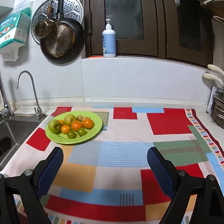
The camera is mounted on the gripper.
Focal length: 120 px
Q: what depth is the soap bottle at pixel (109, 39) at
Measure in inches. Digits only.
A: 17.9
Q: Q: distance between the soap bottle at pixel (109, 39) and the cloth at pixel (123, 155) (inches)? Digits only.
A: 18.2
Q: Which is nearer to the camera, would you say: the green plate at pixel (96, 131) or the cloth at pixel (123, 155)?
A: cloth
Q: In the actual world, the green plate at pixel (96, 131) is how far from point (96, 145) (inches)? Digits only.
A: 2.3
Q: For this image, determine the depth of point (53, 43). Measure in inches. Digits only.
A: 16.3
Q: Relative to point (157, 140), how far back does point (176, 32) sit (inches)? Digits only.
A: 3.0
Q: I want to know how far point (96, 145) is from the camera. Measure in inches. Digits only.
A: 14.1
